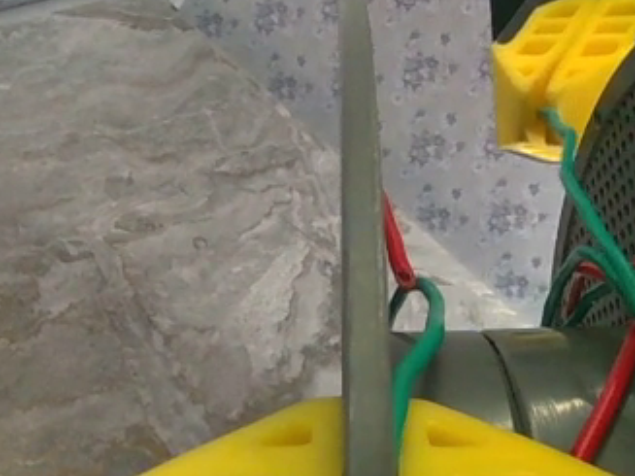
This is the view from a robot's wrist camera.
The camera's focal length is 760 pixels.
distance camera the surface at (486, 401) 12 centimetres
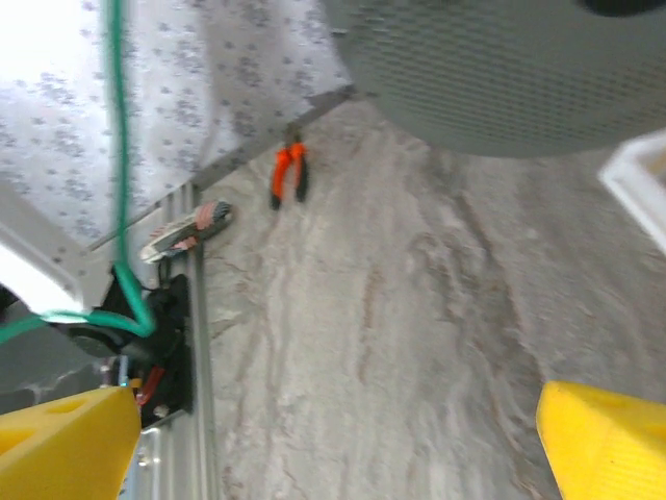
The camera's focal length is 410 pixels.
distance camera the surface at (291, 314) 45 centimetres
